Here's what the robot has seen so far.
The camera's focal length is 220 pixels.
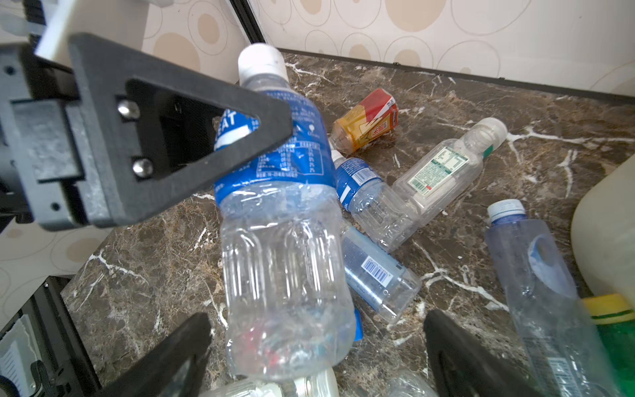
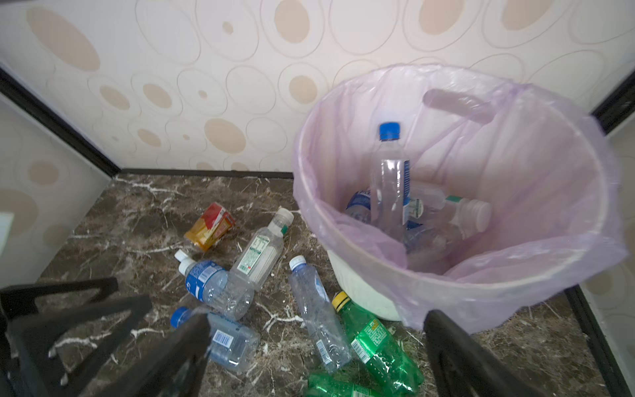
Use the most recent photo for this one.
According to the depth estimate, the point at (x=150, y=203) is 23.9 inches from the camera.
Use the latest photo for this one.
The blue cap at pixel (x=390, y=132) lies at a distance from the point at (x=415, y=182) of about 5.1 inches.
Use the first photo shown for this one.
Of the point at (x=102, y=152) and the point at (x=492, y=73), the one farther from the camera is the point at (x=492, y=73).
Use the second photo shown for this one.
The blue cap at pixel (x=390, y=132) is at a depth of 12.9 inches.
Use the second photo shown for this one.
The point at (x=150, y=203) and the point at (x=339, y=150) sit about 22.2 inches from each other.
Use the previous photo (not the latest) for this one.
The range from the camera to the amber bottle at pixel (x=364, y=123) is 13.6 inches.
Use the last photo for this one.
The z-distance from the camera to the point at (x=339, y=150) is 13.3 inches.
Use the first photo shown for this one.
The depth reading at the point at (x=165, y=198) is 3.5 inches.
